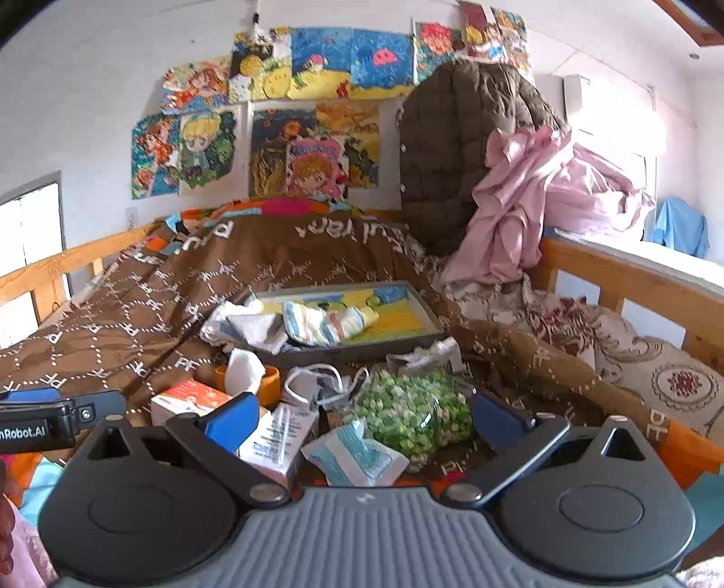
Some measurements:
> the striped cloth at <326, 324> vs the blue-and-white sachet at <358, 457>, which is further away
The striped cloth.
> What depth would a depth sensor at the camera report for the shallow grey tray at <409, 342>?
Approximately 52.9 cm.
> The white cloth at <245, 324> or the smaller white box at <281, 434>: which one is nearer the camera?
The smaller white box.
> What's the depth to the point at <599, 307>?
Approximately 44.7 cm.
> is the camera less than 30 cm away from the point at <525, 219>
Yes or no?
No.
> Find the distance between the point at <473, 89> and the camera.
Approximately 77.5 cm.
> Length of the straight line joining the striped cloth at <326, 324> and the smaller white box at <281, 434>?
Approximately 27.9 cm.
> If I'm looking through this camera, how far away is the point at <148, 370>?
Approximately 44.4 cm.
